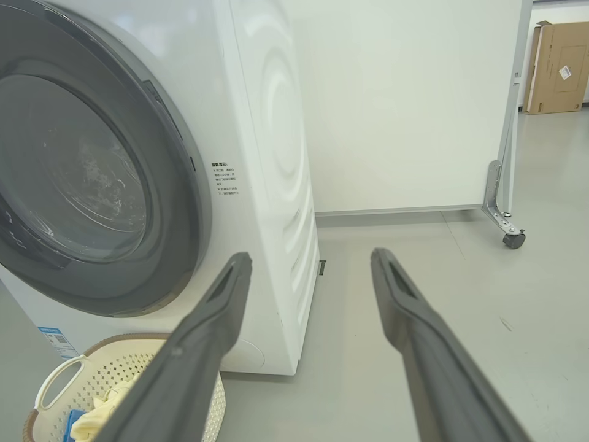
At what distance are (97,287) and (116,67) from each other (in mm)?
357

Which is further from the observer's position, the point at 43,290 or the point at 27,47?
the point at 43,290

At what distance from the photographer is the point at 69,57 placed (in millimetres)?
340

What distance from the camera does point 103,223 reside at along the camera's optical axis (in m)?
0.539

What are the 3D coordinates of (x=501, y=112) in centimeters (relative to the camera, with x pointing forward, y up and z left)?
(88.0, 33.2, -63.0)

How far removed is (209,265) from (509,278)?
2.510ft

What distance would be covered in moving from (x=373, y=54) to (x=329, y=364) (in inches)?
32.59

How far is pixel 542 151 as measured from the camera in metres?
1.607

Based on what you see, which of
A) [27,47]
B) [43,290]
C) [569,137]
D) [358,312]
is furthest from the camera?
[569,137]

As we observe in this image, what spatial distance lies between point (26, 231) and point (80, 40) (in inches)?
14.54

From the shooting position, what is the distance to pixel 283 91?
0.563m

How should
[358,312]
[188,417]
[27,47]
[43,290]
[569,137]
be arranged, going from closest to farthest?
[188,417], [27,47], [43,290], [358,312], [569,137]

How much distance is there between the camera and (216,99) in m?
0.361

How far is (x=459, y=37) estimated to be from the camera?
2.651 feet

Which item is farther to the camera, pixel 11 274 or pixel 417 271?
pixel 417 271

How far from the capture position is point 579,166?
1356 millimetres

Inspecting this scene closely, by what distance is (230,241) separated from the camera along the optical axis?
1.500 feet

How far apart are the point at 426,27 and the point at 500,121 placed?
14.34 inches

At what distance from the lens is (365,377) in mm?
593

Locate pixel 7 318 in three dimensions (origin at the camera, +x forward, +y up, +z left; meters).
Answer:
(0.958, -0.302, 0.891)

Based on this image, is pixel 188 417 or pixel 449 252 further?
pixel 449 252

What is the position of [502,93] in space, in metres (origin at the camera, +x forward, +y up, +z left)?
(0.856, 0.381, -0.619)

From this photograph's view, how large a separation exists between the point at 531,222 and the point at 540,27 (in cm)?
245.5
